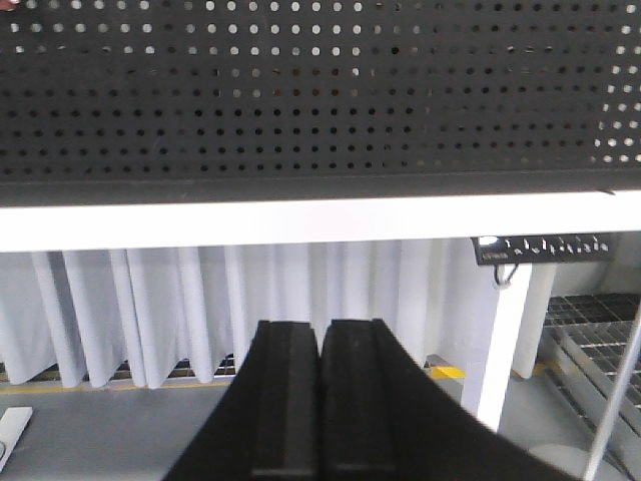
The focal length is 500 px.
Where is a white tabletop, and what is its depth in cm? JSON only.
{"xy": [301, 217], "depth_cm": 44.9}
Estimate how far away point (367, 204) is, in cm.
45.7
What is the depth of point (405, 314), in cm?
137.5
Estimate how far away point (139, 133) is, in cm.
42.2
